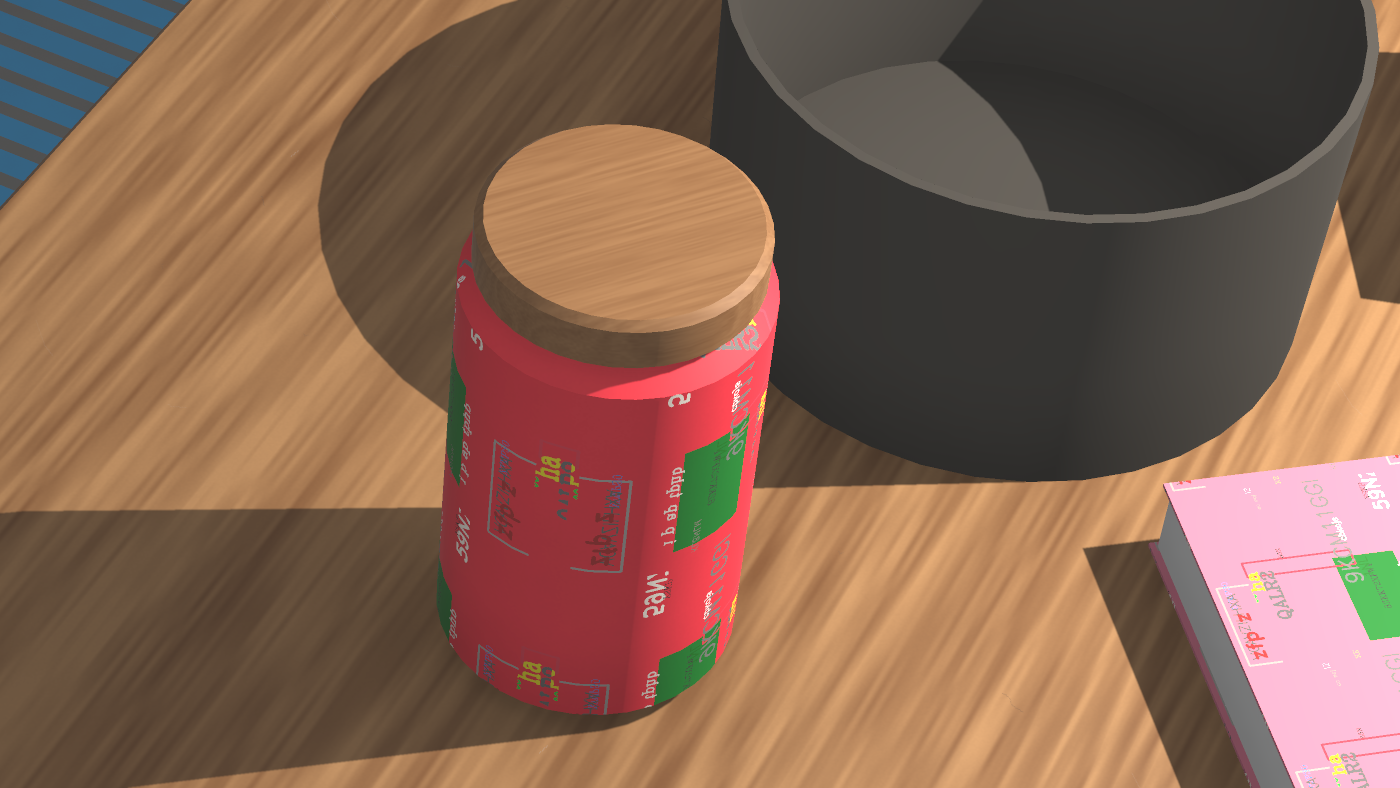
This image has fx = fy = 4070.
Judging by the image, how wide do you think the jar is?
=> 72 millimeters
How much distance separates the camera from the jar?
=> 909 millimeters
Let me know the length of the jar.
=> 146 millimeters
